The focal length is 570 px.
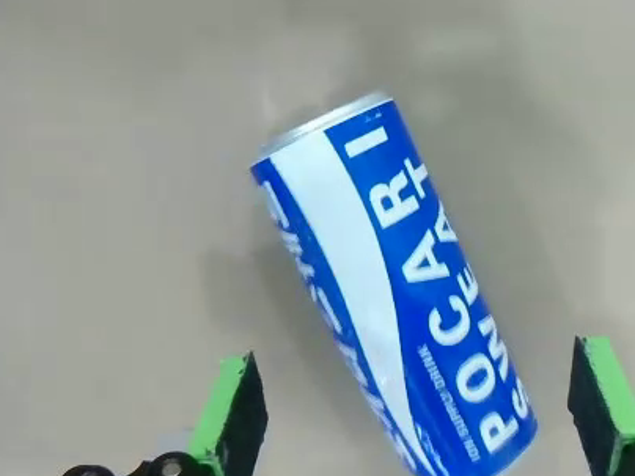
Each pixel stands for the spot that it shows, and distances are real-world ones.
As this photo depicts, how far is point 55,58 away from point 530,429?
0.238 metres

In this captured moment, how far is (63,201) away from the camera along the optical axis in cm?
23.2

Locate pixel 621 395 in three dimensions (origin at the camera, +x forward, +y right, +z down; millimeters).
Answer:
(106, 64, 34)

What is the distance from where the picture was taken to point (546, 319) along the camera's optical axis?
211 millimetres

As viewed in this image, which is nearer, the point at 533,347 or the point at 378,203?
the point at 378,203

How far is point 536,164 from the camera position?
19.9cm

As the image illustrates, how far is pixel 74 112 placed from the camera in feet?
0.731

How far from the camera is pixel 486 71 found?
195 millimetres

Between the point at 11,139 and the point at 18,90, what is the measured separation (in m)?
0.022

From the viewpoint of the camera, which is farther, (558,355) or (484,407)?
(558,355)

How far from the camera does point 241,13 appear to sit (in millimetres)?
204

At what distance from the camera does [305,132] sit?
0.528 ft

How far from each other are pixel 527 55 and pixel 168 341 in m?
0.185

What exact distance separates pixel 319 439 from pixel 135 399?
8.6 cm

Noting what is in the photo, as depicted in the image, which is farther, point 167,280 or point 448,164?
point 167,280

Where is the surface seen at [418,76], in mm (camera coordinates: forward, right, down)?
(199, 36, -59)

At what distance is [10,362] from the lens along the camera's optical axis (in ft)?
0.841

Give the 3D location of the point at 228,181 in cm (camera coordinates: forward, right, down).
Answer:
(21.8, -3.5, -2.2)

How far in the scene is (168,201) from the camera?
224 mm

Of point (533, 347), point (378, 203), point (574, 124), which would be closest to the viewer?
point (378, 203)

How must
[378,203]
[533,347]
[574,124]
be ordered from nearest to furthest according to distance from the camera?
1. [378,203]
2. [574,124]
3. [533,347]

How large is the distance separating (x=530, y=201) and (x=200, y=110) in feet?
0.429

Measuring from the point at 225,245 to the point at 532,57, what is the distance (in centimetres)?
13.8
